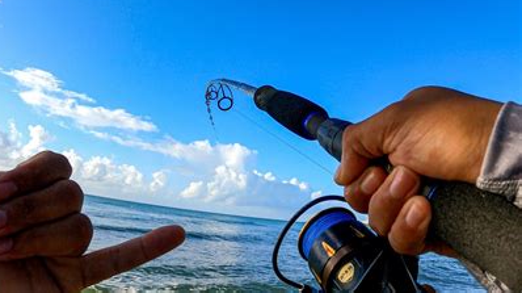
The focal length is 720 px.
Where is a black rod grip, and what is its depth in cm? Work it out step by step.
Location: (290, 111)
Edge pixels: (255, 92), (316, 124)
Apparent size = sqrt((316 - 255)^2 + (124 - 92)^2) = 69 px
True size: about 8.0 cm
Distance = focal length * true size / apparent size = 720 * 8.0 / 69 = 83.5 cm
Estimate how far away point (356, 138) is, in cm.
60.0
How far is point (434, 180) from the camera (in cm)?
54.4
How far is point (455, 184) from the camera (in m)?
0.529
